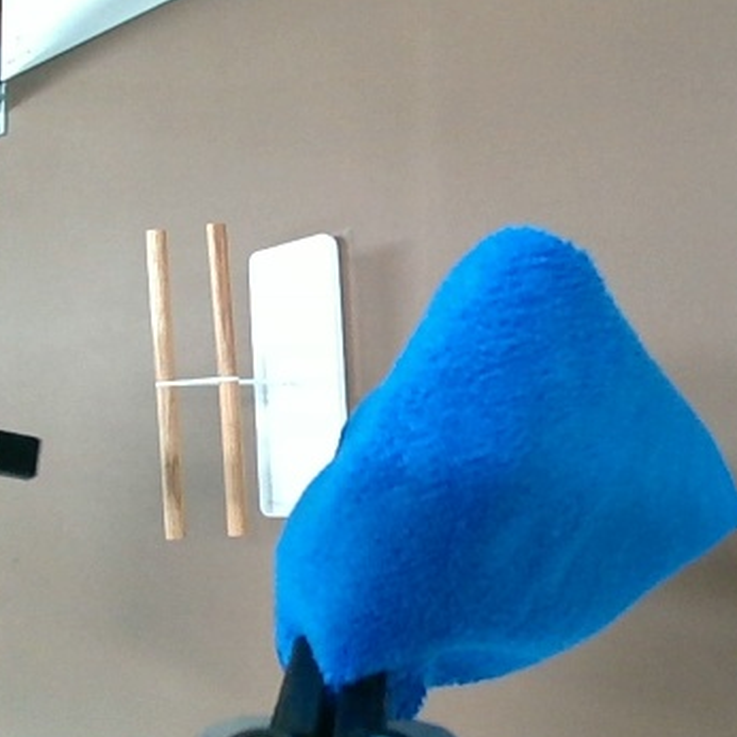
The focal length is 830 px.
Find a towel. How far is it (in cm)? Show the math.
Pixel: (529, 476)
Endpoints: (274, 625), (650, 358)
Size in the image = √((650 − 274)² + (625 − 358)²) = 461 px
True size ≈ 8.1 cm
Distance = focal length × true size ÷ size in the image = 830 × 8.1 ÷ 461 = 14.6 cm
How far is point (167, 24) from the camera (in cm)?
84.8
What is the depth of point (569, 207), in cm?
55.5
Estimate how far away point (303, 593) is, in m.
0.138
